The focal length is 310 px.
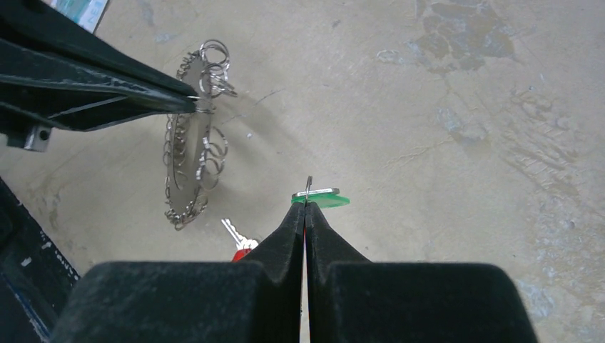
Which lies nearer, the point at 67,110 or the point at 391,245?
the point at 67,110

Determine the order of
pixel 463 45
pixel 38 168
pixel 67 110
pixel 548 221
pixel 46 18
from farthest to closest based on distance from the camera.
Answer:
pixel 38 168 > pixel 463 45 > pixel 548 221 > pixel 67 110 > pixel 46 18

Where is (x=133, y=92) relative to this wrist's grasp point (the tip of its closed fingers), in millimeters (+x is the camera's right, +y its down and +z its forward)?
(-90, -59, 12)

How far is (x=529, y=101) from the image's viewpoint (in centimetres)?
25.7

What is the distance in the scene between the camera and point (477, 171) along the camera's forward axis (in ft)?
0.848

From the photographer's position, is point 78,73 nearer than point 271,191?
Yes

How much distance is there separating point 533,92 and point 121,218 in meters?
0.405

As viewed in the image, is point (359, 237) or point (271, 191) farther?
point (271, 191)

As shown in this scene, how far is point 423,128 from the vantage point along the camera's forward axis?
0.271 meters

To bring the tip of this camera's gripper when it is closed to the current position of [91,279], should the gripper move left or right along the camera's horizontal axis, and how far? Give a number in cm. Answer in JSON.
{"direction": "left", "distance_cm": 2.2}

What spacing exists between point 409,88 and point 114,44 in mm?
328

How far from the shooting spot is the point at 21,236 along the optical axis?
339 mm

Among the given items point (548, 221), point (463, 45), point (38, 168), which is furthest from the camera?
point (38, 168)

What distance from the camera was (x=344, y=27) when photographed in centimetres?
29.7

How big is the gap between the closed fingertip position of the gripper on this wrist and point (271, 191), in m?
0.146

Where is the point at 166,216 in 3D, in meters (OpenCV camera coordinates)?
(-0.141, 0.040, 0.307)

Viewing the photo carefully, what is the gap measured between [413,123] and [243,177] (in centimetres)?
16.5

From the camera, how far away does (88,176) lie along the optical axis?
33.5 centimetres

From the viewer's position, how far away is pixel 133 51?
13.50 inches

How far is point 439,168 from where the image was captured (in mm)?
265

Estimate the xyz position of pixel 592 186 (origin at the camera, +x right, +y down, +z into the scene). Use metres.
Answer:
(0.223, 0.007, 0.241)

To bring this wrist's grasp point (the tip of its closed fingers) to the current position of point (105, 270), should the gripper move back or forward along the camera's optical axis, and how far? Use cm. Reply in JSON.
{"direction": "back", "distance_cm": 11.6}

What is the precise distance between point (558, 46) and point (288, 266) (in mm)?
311

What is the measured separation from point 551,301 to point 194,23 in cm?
41.8

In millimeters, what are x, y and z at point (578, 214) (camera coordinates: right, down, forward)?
(212, 29, 240)

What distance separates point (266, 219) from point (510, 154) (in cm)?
21.8

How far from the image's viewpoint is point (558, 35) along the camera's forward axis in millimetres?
258
